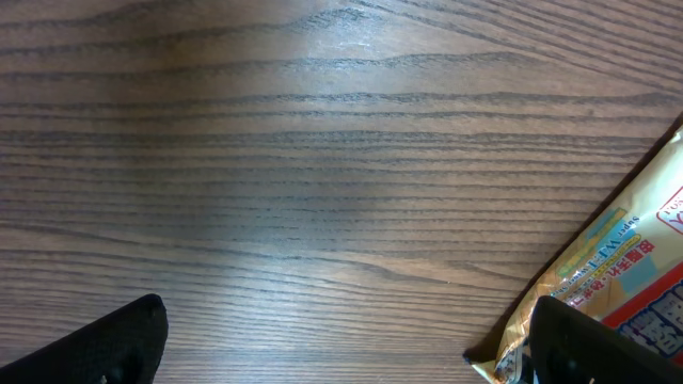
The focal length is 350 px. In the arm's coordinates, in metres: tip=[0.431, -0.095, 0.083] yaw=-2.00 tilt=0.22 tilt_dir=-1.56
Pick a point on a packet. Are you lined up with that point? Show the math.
Packet: at (615, 273)
Where the gripper would land: (307, 198)
Offset right in the picture ≈ 0.201 m
Offset up in the picture ≈ -0.063 m
Picture right, in the arm's axes = (cos(yaw), sin(yaw)) = (cos(-2.00), sin(-2.00)) = (-0.416, -0.909)
Picture up, in the arm's axes = (-sin(yaw), cos(yaw)) = (0.909, -0.416)
Move = offset right × picture right + offset up × picture up = 0.201 × (-0.416, -0.909) + (-0.063) × (0.909, -0.416) = (-0.141, -0.157) m
Target = tip + move = (0.431, -0.095) + (-0.141, -0.157) = (0.290, -0.252) m
Length of the move = √((-0.141)² + (-0.157)²) = 0.211 m
Lined up (within 0.02 m)? 0.211 ≥ 0.02, so no
